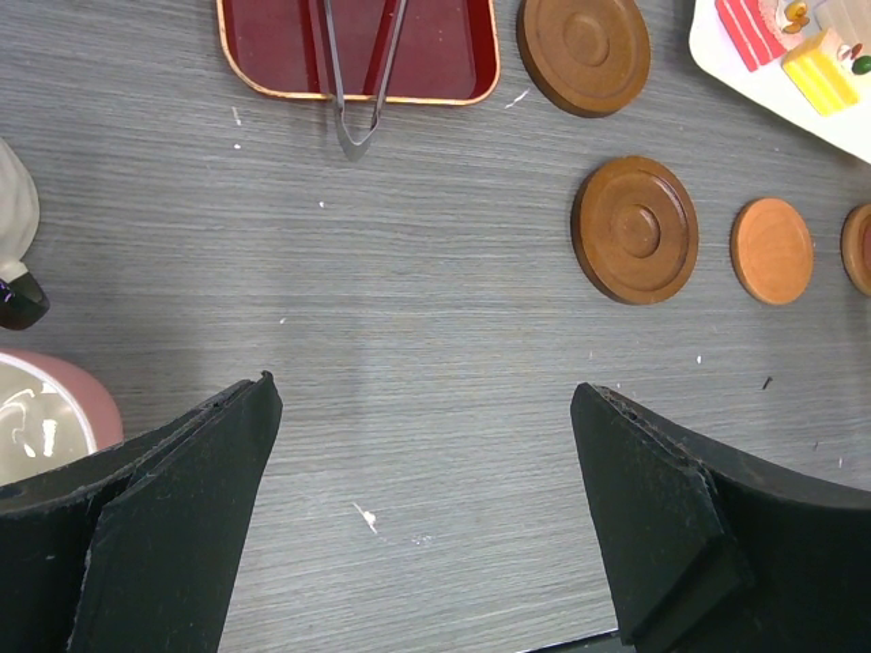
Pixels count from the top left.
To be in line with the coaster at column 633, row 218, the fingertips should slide 149 millimeters to the right.
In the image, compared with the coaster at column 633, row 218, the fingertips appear lower.
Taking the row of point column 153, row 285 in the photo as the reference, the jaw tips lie below it.
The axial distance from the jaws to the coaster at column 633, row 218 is 229 millimeters.
